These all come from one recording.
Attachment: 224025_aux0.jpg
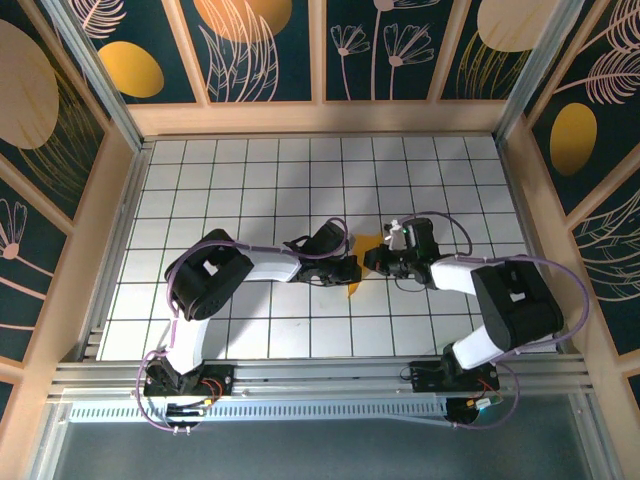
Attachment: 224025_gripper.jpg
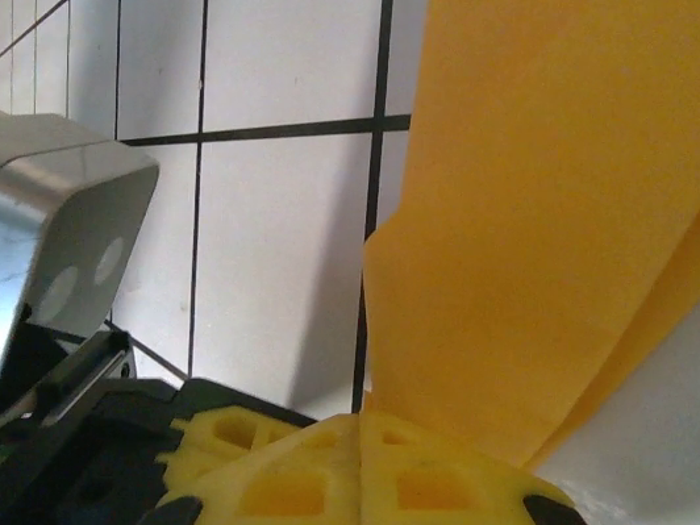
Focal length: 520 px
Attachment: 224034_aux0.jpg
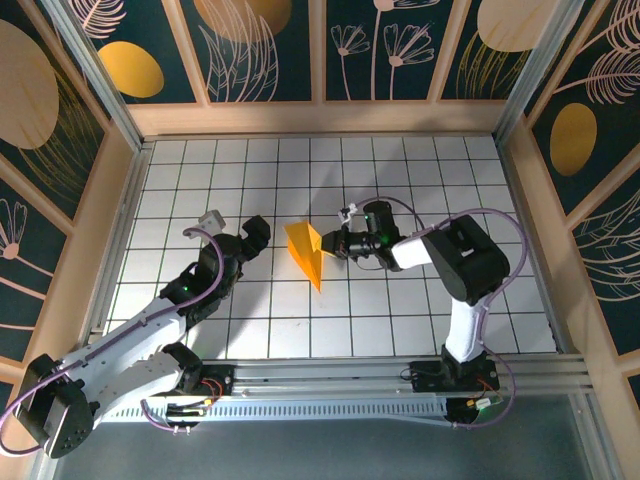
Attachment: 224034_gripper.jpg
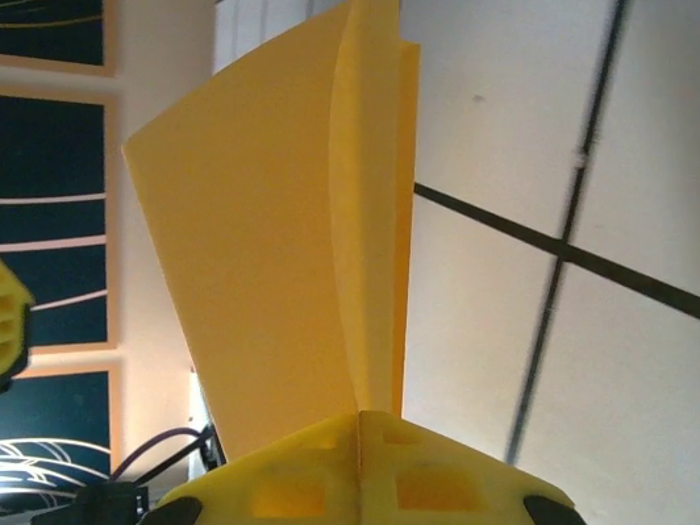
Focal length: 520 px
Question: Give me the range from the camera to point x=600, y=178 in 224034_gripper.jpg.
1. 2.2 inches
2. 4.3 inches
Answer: 2.

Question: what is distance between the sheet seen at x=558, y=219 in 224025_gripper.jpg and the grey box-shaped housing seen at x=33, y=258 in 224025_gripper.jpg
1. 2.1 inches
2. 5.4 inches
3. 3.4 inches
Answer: 3.

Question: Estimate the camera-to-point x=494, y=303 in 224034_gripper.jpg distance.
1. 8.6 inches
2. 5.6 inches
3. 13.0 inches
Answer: 2.

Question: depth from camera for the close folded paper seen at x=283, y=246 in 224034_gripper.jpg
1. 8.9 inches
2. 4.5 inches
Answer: 2.

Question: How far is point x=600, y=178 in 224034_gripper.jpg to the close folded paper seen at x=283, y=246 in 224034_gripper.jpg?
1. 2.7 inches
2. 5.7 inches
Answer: 1.

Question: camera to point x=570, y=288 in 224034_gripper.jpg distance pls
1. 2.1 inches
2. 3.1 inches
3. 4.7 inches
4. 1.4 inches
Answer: 3.

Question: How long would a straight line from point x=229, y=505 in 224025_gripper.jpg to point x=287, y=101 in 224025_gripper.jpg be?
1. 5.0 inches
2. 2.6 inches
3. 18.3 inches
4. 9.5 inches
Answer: 1.

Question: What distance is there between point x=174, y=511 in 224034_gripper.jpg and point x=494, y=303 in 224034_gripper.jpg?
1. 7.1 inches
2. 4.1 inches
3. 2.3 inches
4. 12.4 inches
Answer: 2.

